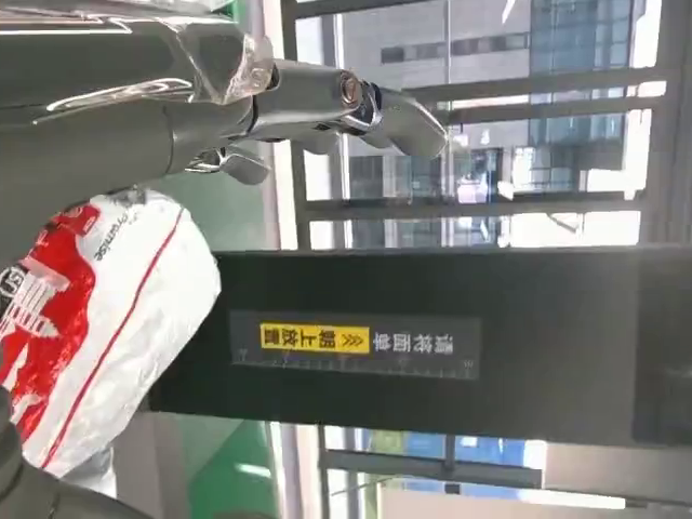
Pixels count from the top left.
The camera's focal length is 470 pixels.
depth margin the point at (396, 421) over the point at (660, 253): 4.8 cm
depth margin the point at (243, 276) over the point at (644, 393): 6.2 cm
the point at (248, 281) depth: 38.0 cm
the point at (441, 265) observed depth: 34.7 cm
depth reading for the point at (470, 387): 34.5 cm
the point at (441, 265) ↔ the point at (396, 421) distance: 12.6 cm
